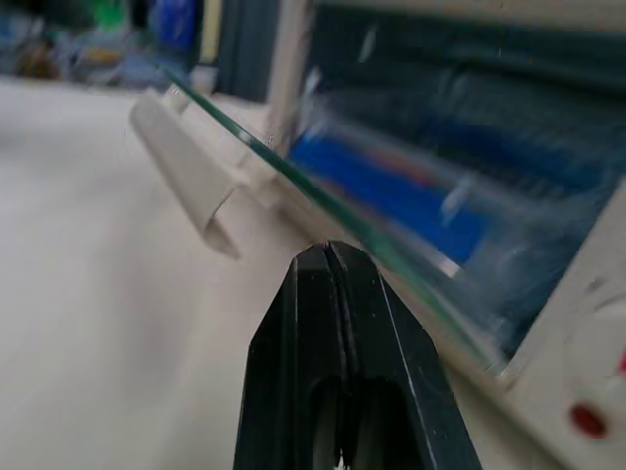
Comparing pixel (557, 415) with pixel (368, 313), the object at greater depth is pixel (557, 415).
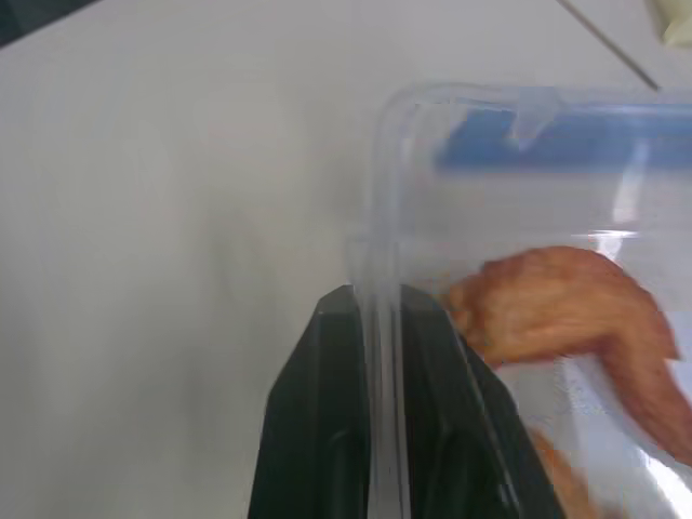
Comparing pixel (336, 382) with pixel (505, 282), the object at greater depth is pixel (505, 282).
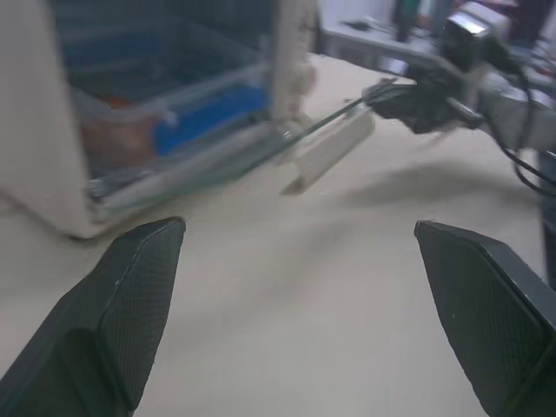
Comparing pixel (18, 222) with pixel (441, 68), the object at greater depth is pixel (441, 68).
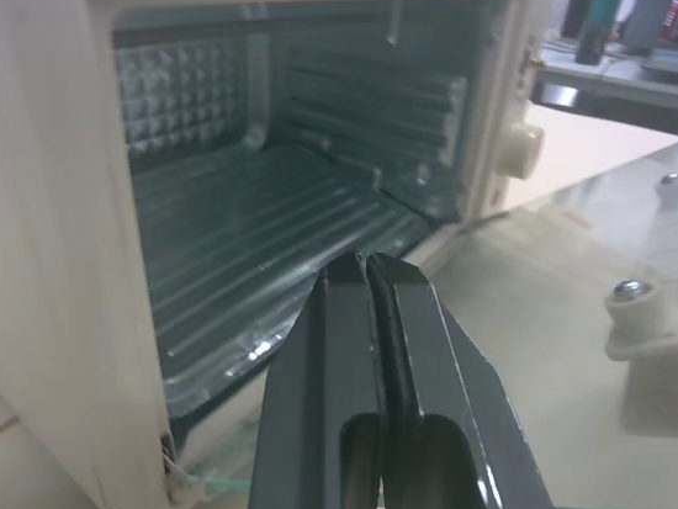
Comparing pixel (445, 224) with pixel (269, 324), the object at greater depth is pixel (445, 224).
